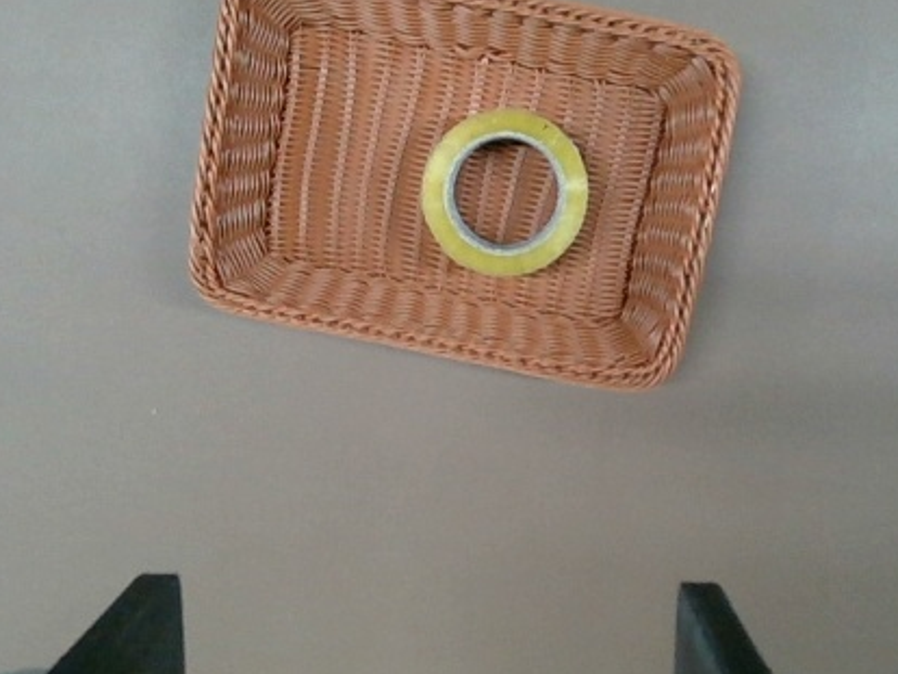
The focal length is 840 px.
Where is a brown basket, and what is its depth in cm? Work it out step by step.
Pixel: (354, 61)
Endpoints: (206, 117), (712, 221)
Span in the image = √((712 − 206)² + (221 − 117)²) = 517 px
Actual span ≈ 34.6 cm
Depth = focal length × actual span / span in the image = 840 × 34.6 / 517 = 56.2 cm
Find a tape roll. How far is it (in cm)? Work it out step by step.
Pixel: (493, 126)
Endpoints: (505, 109), (505, 276)
Span in the image = 276 − 109 = 167 px
Actual span ≈ 11.7 cm
Depth = focal length × actual span / span in the image = 840 × 11.7 / 167 = 58.9 cm
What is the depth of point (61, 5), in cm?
60.5
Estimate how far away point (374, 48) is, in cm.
60.8
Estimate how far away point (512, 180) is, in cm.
62.2
